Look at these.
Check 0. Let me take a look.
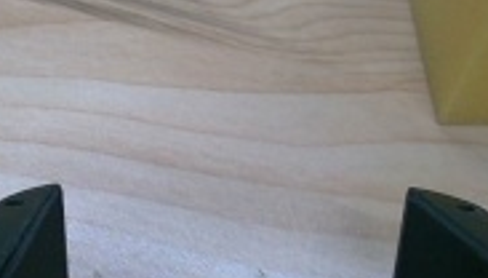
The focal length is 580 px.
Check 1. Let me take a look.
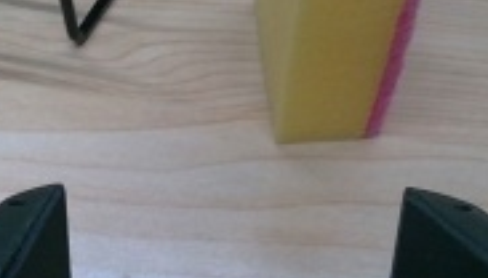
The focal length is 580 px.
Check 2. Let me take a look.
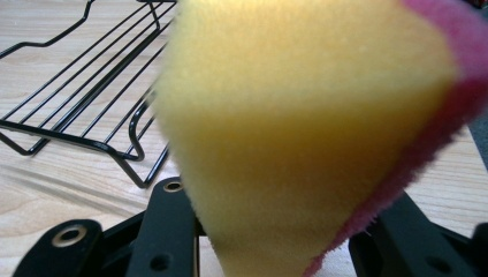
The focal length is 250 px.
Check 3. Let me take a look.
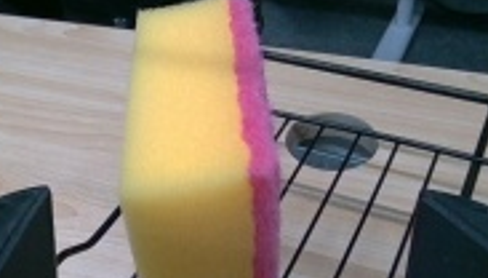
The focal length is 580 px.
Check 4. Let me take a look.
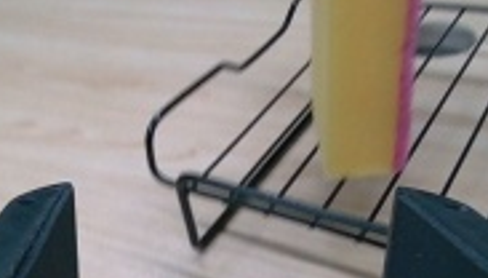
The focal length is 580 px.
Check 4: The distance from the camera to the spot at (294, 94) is 352 millimetres.
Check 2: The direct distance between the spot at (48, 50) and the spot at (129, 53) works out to 118 millimetres.
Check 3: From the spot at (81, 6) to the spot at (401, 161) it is 1407 millimetres.
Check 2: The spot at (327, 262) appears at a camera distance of 121 millimetres.
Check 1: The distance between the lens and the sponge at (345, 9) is 138 millimetres.
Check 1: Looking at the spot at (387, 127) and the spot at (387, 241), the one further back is the spot at (387, 127).
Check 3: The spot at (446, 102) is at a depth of 351 millimetres.
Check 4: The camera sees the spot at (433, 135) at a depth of 303 millimetres.
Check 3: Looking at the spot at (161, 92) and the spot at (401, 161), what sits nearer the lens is the spot at (161, 92).
